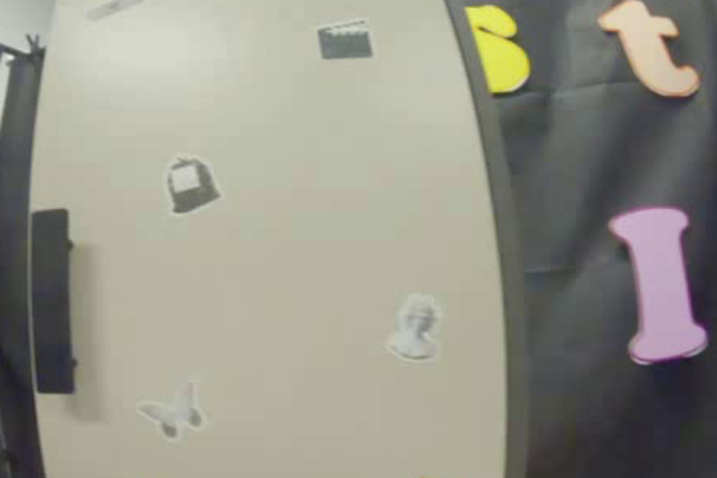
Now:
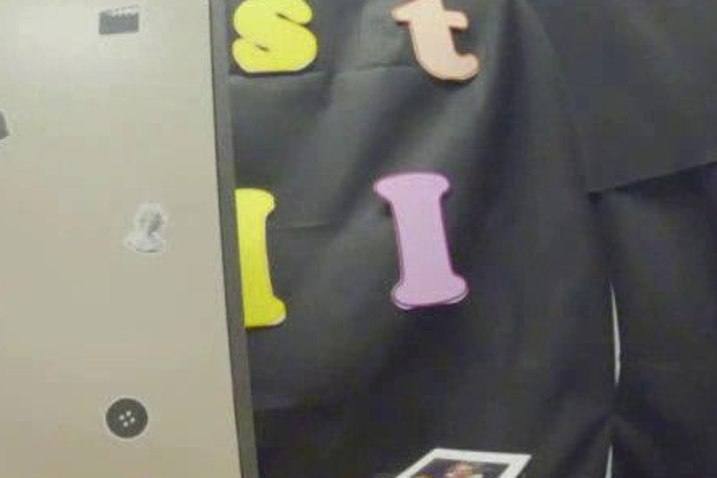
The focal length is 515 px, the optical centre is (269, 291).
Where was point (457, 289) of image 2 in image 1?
[697, 340]
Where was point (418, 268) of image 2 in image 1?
[657, 317]
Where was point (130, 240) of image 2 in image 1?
[392, 342]
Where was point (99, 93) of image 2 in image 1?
[335, 137]
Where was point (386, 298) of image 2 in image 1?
[622, 354]
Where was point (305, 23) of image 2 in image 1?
[510, 36]
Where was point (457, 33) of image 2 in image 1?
[669, 42]
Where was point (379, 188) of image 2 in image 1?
[615, 226]
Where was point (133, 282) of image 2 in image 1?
[395, 386]
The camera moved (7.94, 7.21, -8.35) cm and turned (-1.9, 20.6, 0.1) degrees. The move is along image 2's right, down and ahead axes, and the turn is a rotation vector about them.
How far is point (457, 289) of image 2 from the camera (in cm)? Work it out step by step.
Same point in image 1: (697, 340)
Lens distortion: too large to triangulate
Depth by eye ≈ 93.2 cm
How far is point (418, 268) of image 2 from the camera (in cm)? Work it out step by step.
Same point in image 1: (657, 317)
Lens distortion: too large to triangulate
Depth by eye ≈ 93.5 cm
